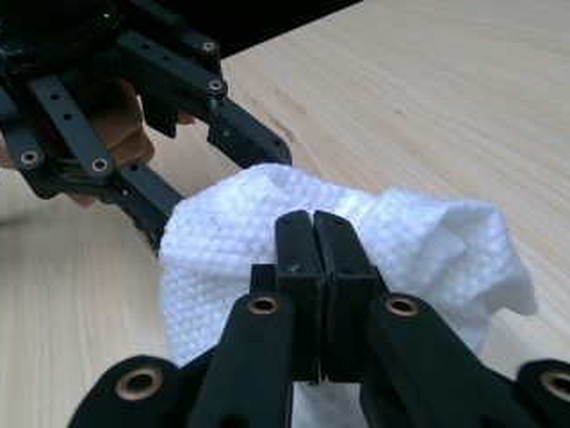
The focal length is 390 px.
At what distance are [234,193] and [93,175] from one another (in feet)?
0.20

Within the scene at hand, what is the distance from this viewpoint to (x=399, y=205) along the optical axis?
0.300ft

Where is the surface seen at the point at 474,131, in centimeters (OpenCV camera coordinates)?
(13.2, -5.8, 27.4)

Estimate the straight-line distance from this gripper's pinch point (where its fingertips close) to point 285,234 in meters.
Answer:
0.03

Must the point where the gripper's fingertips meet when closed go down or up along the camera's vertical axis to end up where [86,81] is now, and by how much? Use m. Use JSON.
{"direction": "up", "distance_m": 0.062}

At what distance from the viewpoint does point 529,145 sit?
0.829 ft

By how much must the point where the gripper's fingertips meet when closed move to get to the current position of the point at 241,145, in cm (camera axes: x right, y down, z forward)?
(-2.2, -3.5, 4.5)

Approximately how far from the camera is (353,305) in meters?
0.07

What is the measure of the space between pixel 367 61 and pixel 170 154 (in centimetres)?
20.6

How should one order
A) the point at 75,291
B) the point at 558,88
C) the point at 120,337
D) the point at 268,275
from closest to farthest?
the point at 268,275 < the point at 120,337 < the point at 75,291 < the point at 558,88

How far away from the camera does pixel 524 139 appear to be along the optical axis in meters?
0.26

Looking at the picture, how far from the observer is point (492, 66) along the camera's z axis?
1.063ft

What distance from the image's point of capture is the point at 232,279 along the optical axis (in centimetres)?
10.0

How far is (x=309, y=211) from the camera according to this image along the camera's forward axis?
101 mm

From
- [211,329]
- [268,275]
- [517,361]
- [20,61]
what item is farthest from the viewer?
[517,361]

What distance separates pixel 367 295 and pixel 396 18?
0.44 m

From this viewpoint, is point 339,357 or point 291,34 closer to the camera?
point 339,357

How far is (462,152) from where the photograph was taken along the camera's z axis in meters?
0.26

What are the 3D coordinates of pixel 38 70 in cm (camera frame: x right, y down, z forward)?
(-9.4, -5.5, 14.3)

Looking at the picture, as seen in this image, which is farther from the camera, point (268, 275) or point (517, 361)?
point (517, 361)

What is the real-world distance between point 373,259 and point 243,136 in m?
0.08

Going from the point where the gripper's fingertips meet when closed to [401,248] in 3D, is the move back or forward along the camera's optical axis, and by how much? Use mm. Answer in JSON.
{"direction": "back", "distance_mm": 23}

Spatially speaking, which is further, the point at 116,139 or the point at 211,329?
the point at 116,139

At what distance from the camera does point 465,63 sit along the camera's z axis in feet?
1.10

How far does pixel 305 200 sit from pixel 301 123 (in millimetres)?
233

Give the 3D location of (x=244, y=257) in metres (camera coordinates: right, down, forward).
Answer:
(-0.010, 0.011, 0.096)

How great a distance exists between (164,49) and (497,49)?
1.003 ft
